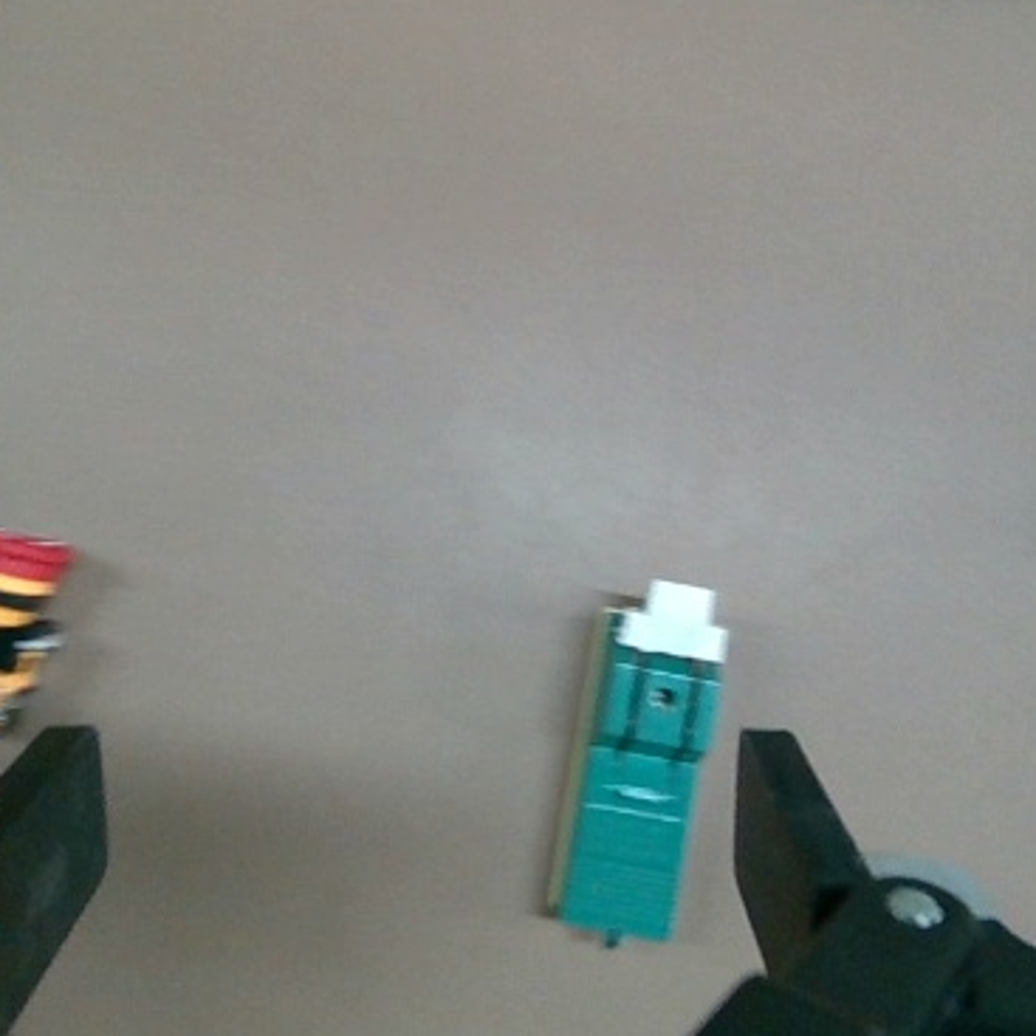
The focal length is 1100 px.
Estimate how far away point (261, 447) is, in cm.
45.6
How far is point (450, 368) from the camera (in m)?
0.469
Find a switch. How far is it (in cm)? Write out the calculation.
Position in the image: (645, 769)
Edges: (604, 937), (672, 582)
Apparent span = √((672 - 604)² + (937 - 582)²) = 361 px
True span ≈ 13.6 cm
Depth = focal length · true span / apparent span = 1100 · 13.6 / 361 = 41.4 cm
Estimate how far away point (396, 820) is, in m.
0.436
